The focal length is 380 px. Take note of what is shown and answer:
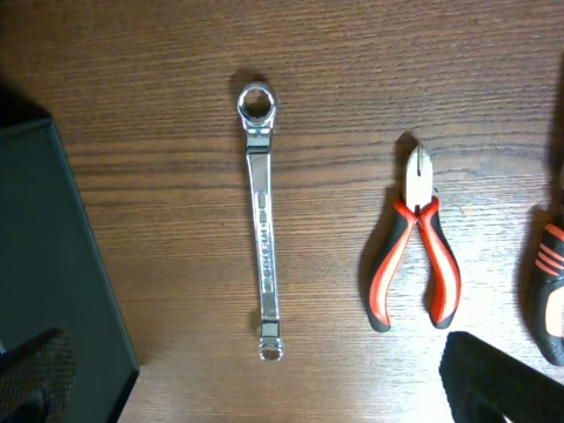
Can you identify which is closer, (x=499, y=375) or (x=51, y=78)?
(x=499, y=375)

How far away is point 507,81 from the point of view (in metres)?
0.180

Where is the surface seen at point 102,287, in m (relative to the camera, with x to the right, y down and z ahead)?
(-0.112, 0.047, 0.230)

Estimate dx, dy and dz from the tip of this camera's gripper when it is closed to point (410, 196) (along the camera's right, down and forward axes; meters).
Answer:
(0.070, -0.042, 0.100)

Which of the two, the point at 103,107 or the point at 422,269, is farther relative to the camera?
the point at 422,269

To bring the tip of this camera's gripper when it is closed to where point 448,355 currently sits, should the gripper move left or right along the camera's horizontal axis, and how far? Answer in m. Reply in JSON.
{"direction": "right", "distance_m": 0.047}

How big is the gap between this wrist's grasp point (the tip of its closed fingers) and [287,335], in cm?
16.1

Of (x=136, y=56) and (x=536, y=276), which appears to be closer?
(x=136, y=56)

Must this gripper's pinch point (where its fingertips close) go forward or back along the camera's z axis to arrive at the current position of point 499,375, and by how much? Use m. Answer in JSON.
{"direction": "back", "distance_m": 0.019}

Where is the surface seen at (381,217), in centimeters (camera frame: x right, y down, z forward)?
(5.3, 0.4, 21.1)

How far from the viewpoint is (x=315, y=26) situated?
17.2 centimetres

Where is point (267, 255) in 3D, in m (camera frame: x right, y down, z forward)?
(-0.009, 0.025, 0.217)

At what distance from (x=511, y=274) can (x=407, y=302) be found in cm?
5.9

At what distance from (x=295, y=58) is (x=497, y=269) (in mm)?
161

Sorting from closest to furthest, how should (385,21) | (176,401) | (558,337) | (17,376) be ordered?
(17,376) → (385,21) → (558,337) → (176,401)

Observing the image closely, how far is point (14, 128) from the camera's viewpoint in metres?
0.165

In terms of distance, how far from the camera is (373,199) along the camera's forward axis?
0.206m

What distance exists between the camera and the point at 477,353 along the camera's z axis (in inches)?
3.31

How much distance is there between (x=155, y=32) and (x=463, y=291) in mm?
218

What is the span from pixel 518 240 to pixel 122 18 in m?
0.232

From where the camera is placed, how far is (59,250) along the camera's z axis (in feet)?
0.631

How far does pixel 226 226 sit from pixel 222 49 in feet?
0.304

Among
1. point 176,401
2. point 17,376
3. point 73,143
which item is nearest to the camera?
point 17,376

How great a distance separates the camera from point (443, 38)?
0.567ft

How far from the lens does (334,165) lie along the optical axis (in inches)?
7.81

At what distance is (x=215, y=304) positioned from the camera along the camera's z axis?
0.239m
